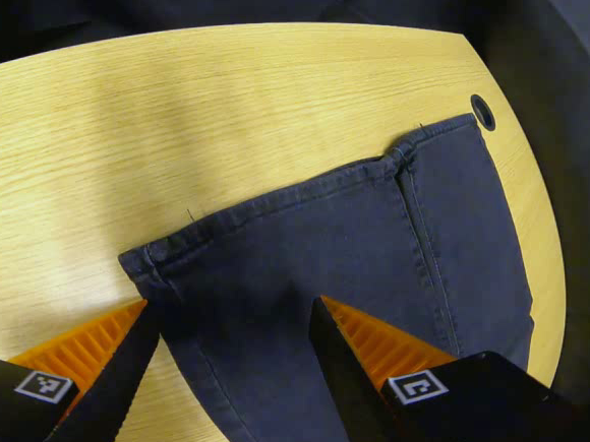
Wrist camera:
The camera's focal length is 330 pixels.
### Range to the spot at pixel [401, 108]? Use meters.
0.27

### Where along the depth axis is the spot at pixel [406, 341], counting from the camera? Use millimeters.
114

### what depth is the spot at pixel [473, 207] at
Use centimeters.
28

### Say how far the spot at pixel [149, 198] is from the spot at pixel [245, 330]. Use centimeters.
9

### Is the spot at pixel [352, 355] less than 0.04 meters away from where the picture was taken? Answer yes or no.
No.

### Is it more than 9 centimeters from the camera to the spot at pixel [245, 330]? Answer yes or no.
Yes.

